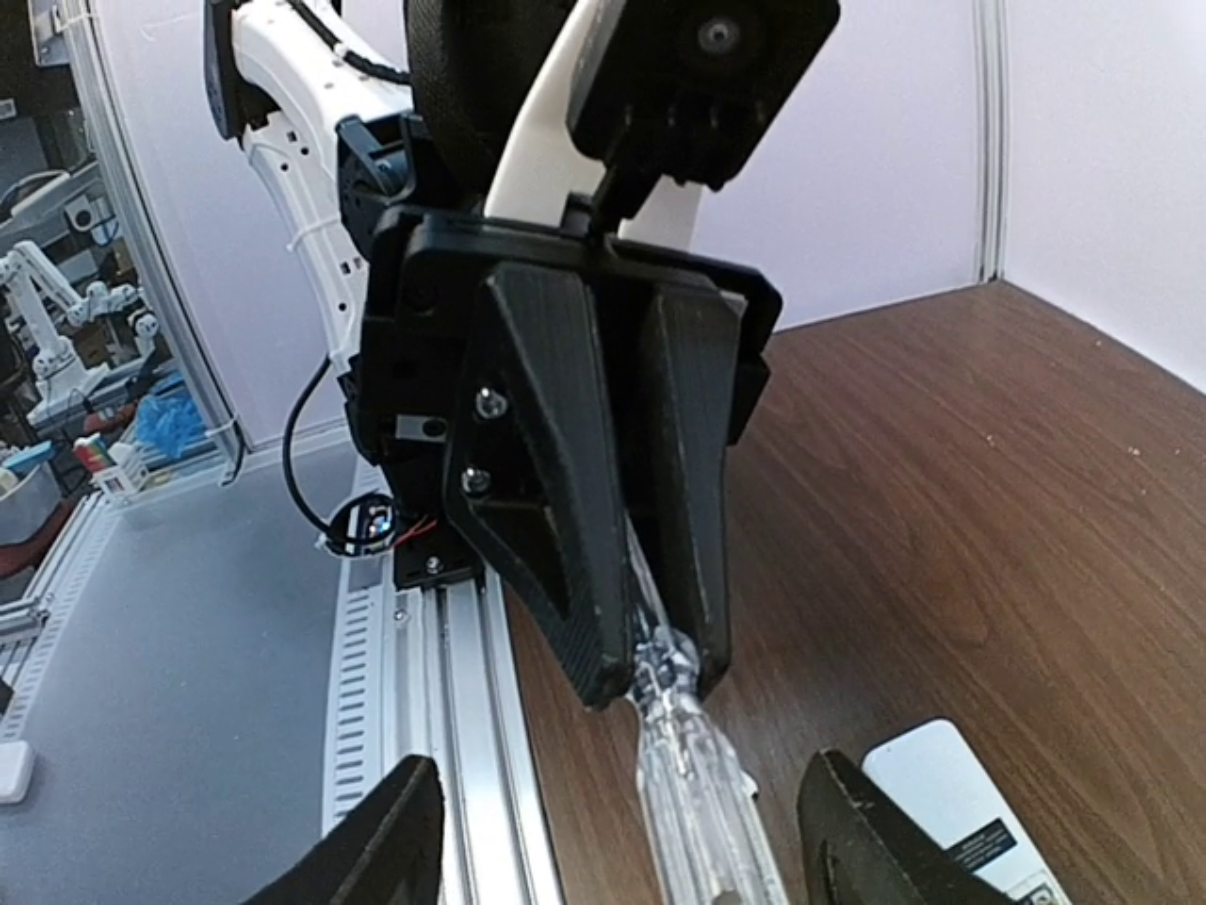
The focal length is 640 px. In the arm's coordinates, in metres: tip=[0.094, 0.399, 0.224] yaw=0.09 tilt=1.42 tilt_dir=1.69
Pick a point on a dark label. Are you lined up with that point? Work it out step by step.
Dark label: at (990, 839)
Where the gripper would land if lowered straight down: below the image
Offset right in the image ≈ 0.134 m
Offset up in the image ≈ 0.039 m
Image right, in the arm's axes = (cos(yaw), sin(yaw)) = (cos(0.09), sin(0.09)) = (0.996, 0.090)
Image up, in the arm's axes = (-sin(yaw), cos(yaw)) = (-0.090, 0.996)
Move = offset right × image right + offset up × image up = 0.134 × (0.996, 0.090) + 0.039 × (-0.090, 0.996) = (0.130, 0.051) m
New position = tip + move = (0.094, 0.399) + (0.130, 0.051) = (0.224, 0.450) m
Length of the move = √(0.130² + 0.051²) = 0.140 m
Lined up (within 0.02 m)? 0.140 ≥ 0.02, so no
